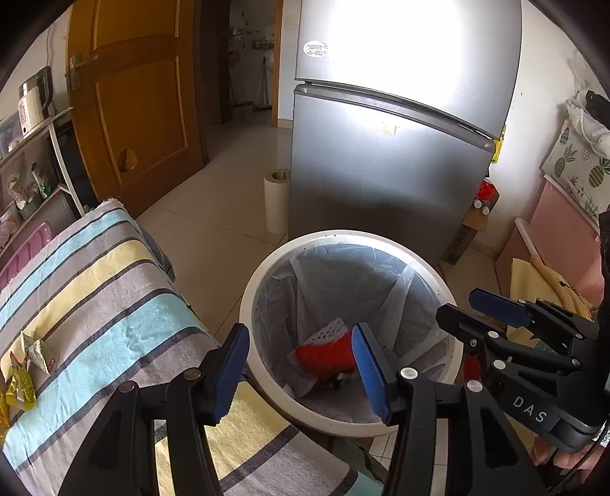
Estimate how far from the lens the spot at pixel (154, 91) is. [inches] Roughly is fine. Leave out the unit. 30
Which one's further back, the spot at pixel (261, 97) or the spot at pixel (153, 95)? spot at pixel (261, 97)
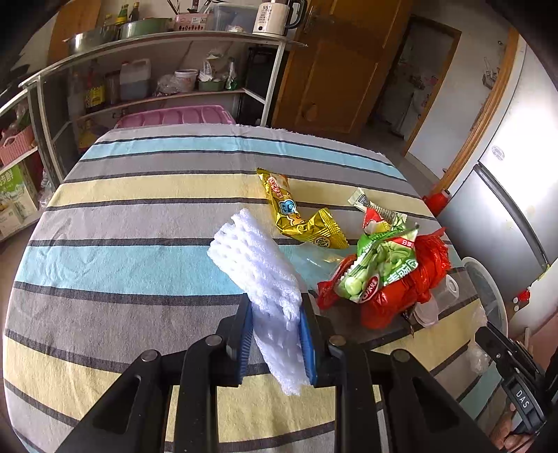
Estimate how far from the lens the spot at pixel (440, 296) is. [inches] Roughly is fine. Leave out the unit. 6
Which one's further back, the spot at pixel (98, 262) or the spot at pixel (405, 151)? spot at pixel (405, 151)
